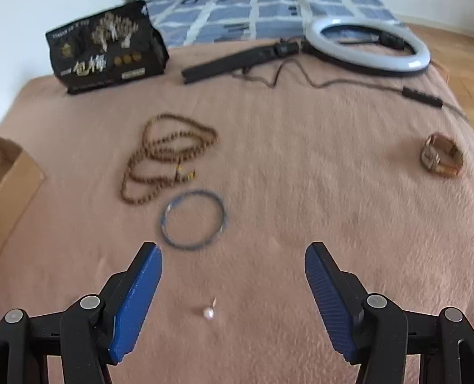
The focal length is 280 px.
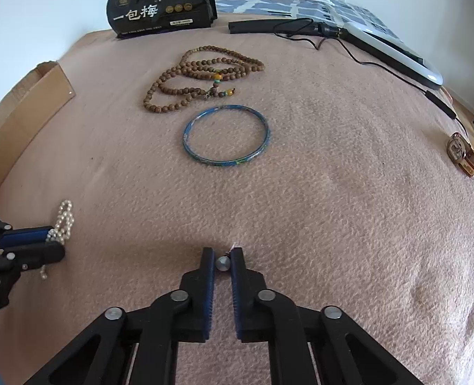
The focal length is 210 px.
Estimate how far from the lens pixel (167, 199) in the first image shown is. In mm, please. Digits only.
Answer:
305
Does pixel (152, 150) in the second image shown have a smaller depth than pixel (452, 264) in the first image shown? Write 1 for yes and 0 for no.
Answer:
1
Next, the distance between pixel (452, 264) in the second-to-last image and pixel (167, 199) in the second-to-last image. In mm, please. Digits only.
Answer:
312
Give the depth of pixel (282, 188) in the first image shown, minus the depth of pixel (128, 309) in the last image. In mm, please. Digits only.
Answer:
187
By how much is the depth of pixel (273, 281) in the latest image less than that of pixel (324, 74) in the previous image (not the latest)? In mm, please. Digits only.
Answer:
291
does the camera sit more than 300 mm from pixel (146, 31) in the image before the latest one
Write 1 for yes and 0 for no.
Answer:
1
